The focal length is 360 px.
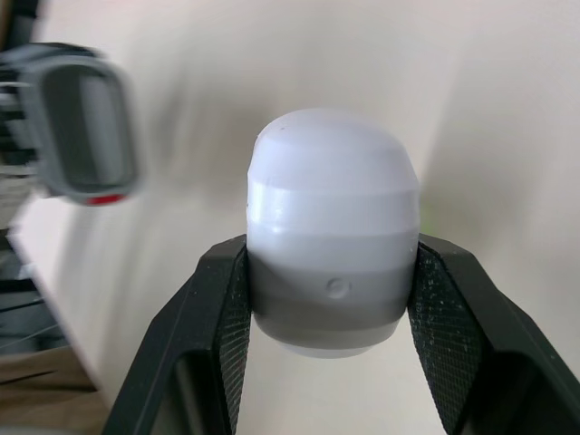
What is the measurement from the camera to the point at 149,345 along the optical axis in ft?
0.20

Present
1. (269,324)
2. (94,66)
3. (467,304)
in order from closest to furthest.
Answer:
(467,304) < (269,324) < (94,66)

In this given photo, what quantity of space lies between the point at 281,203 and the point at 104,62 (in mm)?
122

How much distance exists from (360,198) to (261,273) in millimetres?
28

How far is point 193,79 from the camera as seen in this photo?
29.5cm

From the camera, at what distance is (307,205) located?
0.07m

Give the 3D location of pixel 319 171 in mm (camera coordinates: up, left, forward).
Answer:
(10, -6, 76)

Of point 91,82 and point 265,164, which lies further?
point 91,82

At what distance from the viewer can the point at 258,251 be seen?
0.08m

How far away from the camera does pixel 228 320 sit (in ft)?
0.21

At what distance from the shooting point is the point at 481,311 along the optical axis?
6.1 cm

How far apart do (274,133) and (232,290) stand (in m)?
0.04

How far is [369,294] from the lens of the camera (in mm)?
78

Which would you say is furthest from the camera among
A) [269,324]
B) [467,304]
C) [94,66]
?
[94,66]

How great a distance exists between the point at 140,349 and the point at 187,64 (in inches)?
11.65

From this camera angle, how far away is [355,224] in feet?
0.24

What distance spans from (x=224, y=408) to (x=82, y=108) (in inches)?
5.50

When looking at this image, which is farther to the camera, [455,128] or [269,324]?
[455,128]

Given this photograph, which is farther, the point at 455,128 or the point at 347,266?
the point at 455,128

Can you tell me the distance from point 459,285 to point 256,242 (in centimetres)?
4.3

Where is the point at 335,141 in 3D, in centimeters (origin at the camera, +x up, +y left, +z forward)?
(1.7, -1.0, 8.0)

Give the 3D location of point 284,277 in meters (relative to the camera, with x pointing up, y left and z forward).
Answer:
(-0.013, 0.002, 0.078)

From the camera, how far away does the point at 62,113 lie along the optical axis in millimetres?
146
